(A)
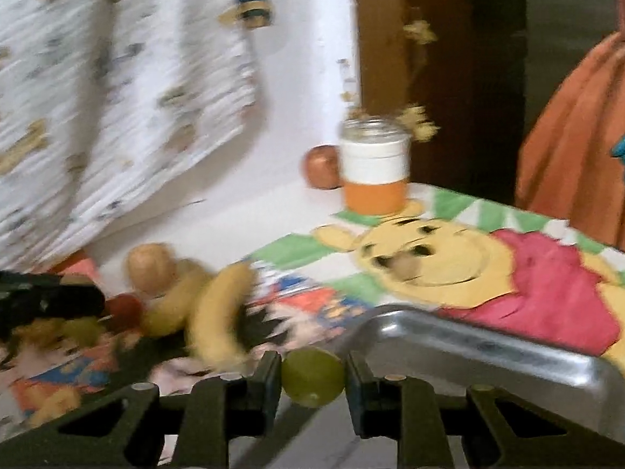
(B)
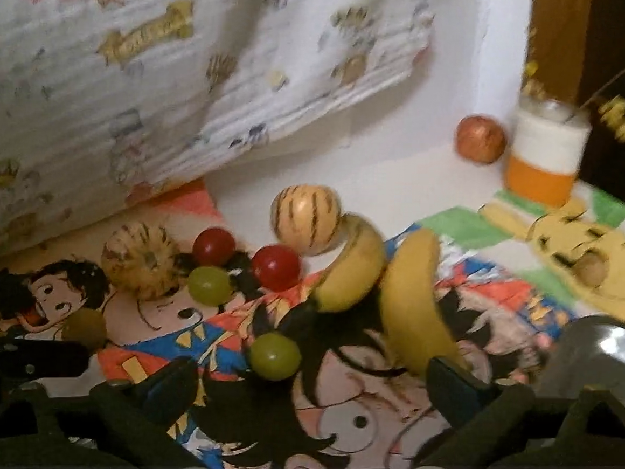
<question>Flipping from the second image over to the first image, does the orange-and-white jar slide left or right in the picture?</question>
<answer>Left</answer>
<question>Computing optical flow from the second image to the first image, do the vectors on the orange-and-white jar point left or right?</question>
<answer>Left</answer>
